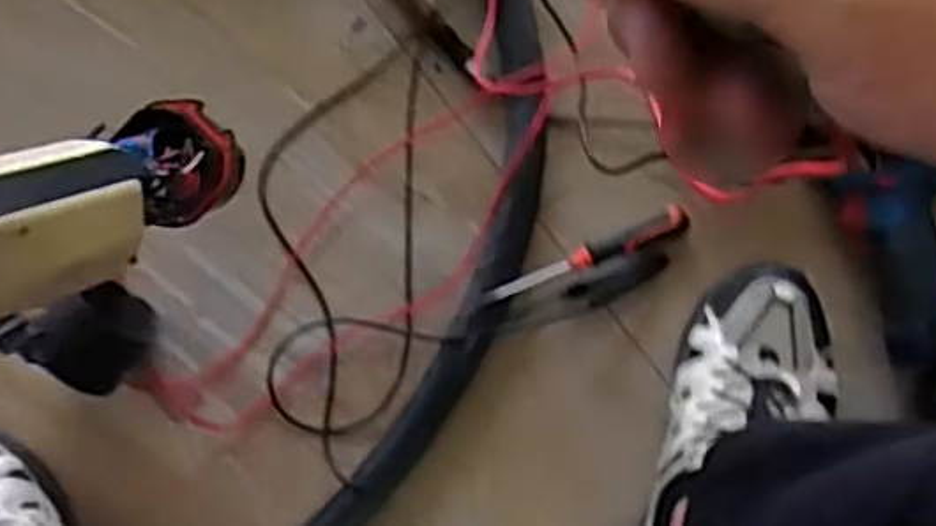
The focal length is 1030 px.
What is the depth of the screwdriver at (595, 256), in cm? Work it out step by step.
Opposite edges: (483, 304), (686, 212)
Real size across the line of sight ≈ 16.1 cm
Size in pixels = √((686 − 483)² + (304 − 212)²) = 223 px
Depth = focal length × real size ÷ size in pixels = 1030 × 16.1 ÷ 223 = 74.4 cm
